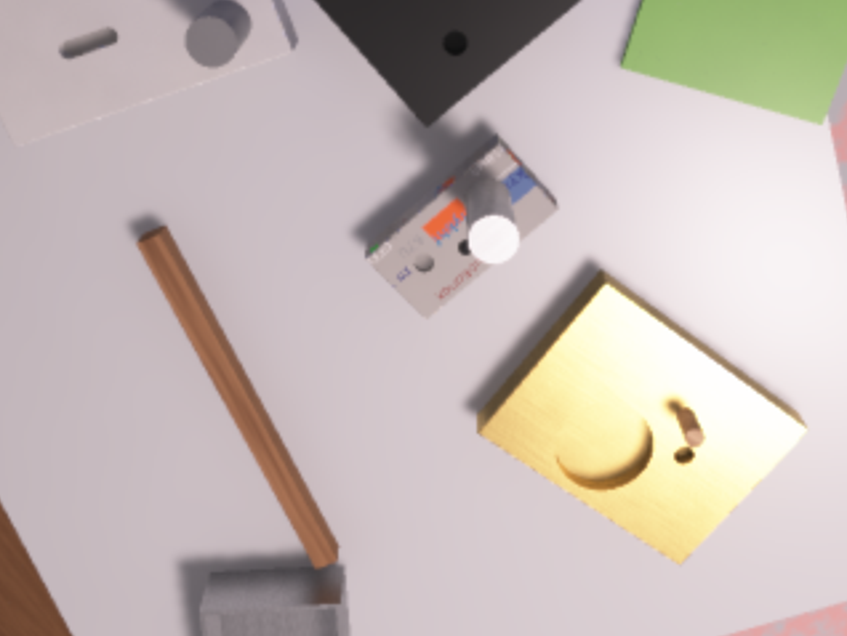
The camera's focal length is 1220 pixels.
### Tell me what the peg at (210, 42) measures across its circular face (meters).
0.016 m

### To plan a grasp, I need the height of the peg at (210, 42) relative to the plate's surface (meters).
0.035 m

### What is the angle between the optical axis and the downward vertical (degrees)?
23 degrees

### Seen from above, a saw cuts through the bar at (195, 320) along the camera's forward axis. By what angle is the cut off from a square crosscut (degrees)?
67 degrees

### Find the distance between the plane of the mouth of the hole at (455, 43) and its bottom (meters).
0.012 m

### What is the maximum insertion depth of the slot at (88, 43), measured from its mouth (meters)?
0.006 m

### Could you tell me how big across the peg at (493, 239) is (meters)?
0.017 m

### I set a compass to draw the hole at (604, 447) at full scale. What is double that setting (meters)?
0.041 m

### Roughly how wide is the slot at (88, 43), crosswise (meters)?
0.006 m

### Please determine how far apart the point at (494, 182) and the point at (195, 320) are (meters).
0.129 m

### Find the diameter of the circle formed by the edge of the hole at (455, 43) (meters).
0.009 m

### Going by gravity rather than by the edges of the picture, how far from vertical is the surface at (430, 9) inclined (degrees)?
90 degrees

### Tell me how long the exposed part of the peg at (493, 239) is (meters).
0.044 m

